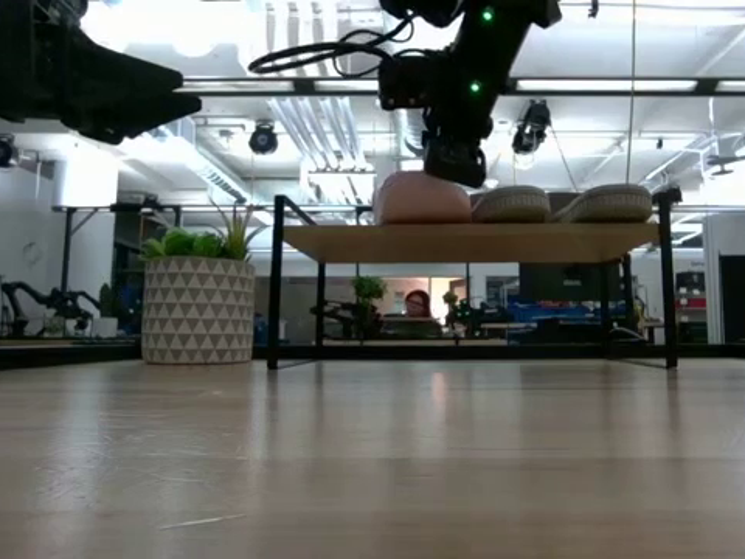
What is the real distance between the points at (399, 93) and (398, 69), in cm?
3.9
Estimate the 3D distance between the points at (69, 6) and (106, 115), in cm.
8.6
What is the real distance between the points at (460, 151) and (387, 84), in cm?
8.9
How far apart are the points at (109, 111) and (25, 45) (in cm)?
13.9
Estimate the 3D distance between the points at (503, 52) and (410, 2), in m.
0.092
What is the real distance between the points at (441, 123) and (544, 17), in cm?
12.9
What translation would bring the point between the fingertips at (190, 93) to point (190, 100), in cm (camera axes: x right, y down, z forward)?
-1.4, -0.6, 3.0
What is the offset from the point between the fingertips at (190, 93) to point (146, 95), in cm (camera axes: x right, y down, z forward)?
-1.3, 1.7, -4.3
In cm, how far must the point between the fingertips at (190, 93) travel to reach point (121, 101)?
6.1
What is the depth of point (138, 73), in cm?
37.7
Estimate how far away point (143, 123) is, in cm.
45.5
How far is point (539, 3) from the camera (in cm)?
39.5
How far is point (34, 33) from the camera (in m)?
0.320
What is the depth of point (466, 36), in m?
0.425
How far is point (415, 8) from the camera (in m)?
0.439
